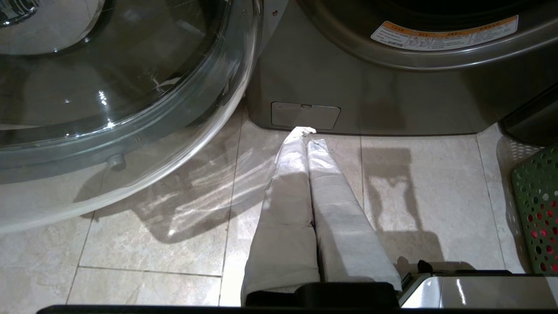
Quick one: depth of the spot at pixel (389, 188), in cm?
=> Around 72.2 centimetres.
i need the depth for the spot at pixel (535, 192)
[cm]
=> Around 64.0 centimetres.
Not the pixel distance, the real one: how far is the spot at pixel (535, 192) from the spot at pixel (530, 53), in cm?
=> Around 33.8 centimetres.
